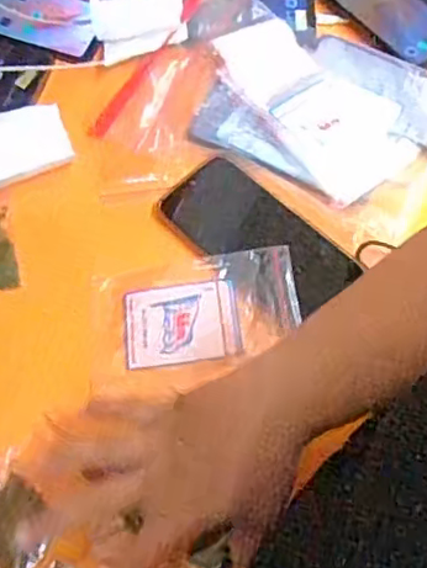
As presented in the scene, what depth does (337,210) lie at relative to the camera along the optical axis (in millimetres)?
588

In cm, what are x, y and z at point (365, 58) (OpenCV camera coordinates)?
(14.0, -20.6, 65.1)

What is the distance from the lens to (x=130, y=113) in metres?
0.628

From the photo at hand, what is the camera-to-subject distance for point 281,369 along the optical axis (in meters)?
0.466

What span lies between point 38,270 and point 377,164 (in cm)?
29.0

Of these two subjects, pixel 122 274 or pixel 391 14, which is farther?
pixel 391 14

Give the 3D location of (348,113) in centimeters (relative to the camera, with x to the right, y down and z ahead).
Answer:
(11.5, -14.5, 61.1)

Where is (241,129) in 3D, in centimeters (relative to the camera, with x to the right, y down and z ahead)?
(2.4, -13.2, 62.0)

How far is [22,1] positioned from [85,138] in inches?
7.09

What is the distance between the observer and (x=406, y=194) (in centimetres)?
60.6

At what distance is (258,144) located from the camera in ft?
2.018

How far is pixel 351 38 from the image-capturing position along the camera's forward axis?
26.27 inches

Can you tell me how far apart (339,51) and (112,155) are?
0.230m

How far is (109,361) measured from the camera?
1.807 feet

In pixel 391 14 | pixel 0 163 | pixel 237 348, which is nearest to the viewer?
pixel 237 348

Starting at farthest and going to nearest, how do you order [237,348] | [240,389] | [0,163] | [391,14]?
[391,14] → [0,163] → [237,348] → [240,389]

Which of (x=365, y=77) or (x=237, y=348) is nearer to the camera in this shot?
(x=237, y=348)

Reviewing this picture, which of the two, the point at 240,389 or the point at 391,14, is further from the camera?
the point at 391,14

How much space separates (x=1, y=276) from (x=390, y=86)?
36.9 centimetres

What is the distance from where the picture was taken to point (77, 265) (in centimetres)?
58.7

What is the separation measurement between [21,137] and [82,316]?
0.165 metres

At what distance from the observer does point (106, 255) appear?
58.9 centimetres

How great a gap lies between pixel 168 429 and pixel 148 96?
0.989ft
